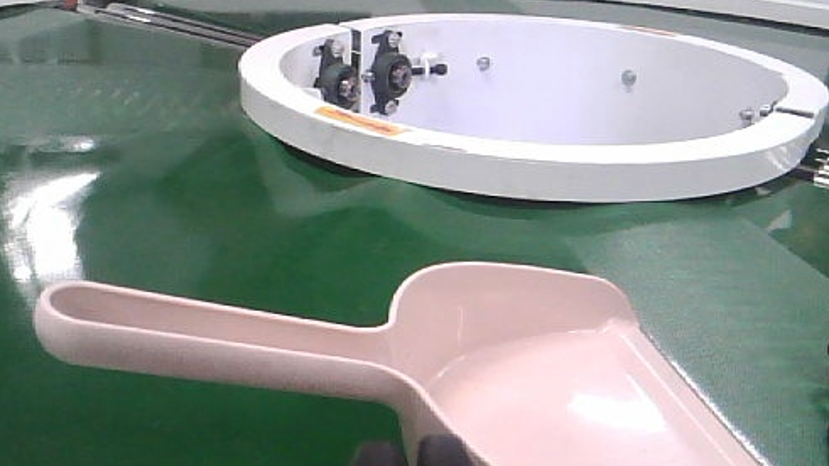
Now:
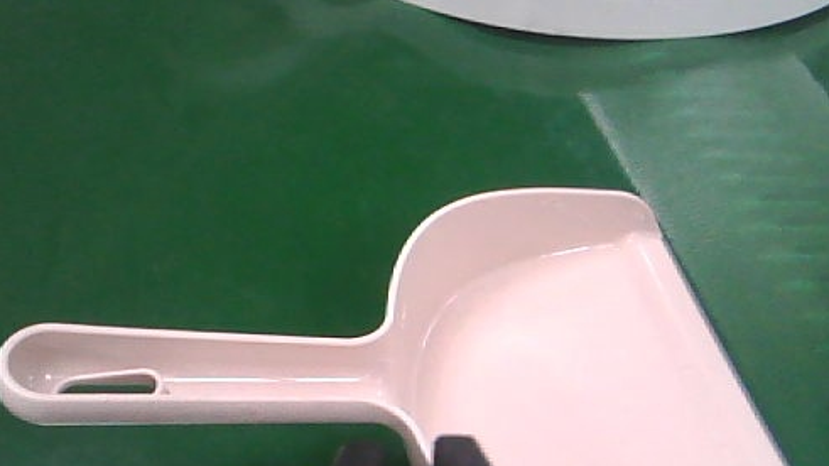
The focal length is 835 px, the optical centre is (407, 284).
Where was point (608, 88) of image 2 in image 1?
[579, 235]
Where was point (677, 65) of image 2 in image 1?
[638, 219]
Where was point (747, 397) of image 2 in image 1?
[736, 438]
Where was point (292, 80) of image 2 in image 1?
[297, 228]
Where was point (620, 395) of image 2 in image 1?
[613, 436]
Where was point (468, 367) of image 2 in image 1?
[465, 413]
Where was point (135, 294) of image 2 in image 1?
hidden
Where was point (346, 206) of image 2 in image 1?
[346, 307]
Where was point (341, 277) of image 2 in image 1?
hidden
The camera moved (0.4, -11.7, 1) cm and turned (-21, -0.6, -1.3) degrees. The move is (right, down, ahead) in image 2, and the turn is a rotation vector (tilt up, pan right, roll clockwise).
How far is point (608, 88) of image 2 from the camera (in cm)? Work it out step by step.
Match in image 1: (579, 235)
Lens distortion: small
Without the rotation = (579, 235) rotated by (21, 0.6, 1.3) degrees = (610, -90)
Disparity in y = -90 − 88 = -178 px
Pixels from centre = -90 − 284 = -374 px
Depth = (focal length × move down − pixels from centre × move ahead) ÷ disparity = (835 × (-11.7) − (-374) × 1) ÷ (-178) = (-9769.5 − (-374)) ÷ (-178) = -9395.5 ÷ (-178) = 52.8 cm
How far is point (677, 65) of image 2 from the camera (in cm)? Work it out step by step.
Match in image 1: (638, 219)
Lens distortion: small
Without the rotation = (638, 219) rotated by (21, 0.6, 1.3) degrees = (677, -108)
Disparity in y = -108 − 65 = -173 px
Pixels from centre = -108 − 284 = -392 px
Depth = (focal length × move down − pixels from centre × move ahead) ÷ disparity = (835 × (-11.7) − (-392) × 1) ÷ (-173) = (-9769.5 − (-392)) ÷ (-173) = -9377.5 ÷ (-173) = 54.2 cm
